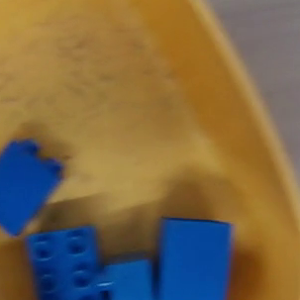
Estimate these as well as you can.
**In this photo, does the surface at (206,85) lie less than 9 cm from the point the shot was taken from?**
no

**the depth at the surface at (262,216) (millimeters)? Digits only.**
189

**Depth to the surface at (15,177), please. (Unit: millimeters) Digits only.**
197

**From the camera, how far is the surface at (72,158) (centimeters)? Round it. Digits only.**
21

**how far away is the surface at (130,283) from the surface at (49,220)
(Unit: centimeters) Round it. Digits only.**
6

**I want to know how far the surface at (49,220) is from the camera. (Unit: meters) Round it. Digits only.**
0.21

